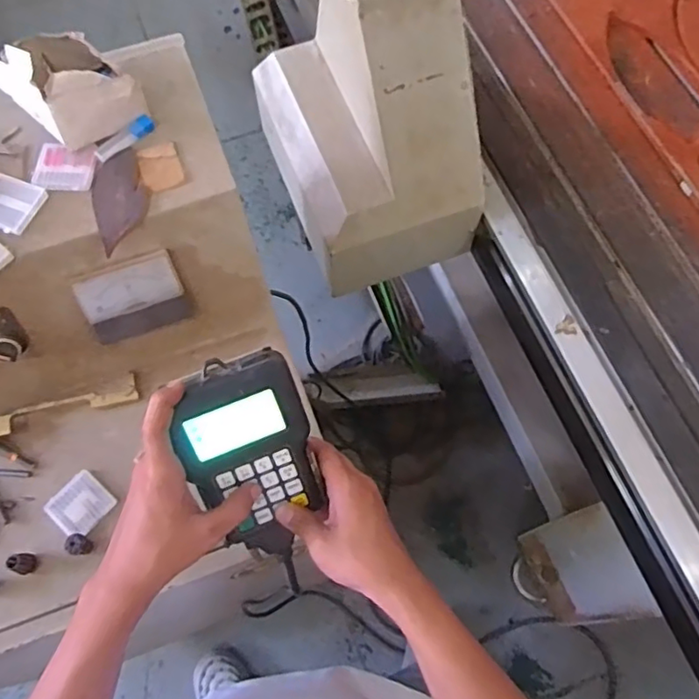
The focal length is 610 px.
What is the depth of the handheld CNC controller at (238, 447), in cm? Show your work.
Edges: (225, 361), (272, 554)
Physical size: about 16.3 cm
Size in the image = sqrt((272 - 225)^2 + (554 - 361)^2) = 199 px
Distance = focal length * physical size / size in the image = 610 * 16.3 / 199 = 50.0 cm
